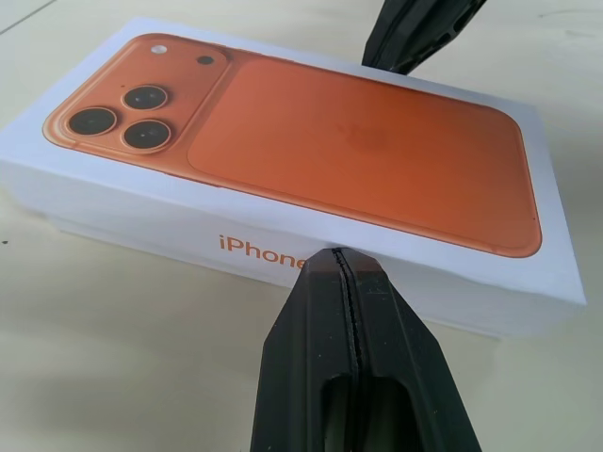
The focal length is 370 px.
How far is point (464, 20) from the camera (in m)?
0.150
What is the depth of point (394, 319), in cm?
6.6
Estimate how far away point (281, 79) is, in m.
0.139
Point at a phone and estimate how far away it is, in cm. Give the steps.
Location: (402, 159)
Edge pixels: (86, 82), (531, 190)
Size in pixels = √((531 − 86)² + (190 − 82)²) = 458 px
Actual size ≈ 15.5 cm
Depth = focal length × actual size / size in pixels = 370 × 15.5 / 458 = 12.5 cm
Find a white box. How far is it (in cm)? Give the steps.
Location: (105, 200)
Edge pixels: (31, 106), (568, 234)
Size in pixels = √((568 − 31)² + (234 − 106)²) = 552 px
Actual size ≈ 17.3 cm
Depth = focal length × actual size / size in pixels = 370 × 17.3 / 552 = 11.6 cm
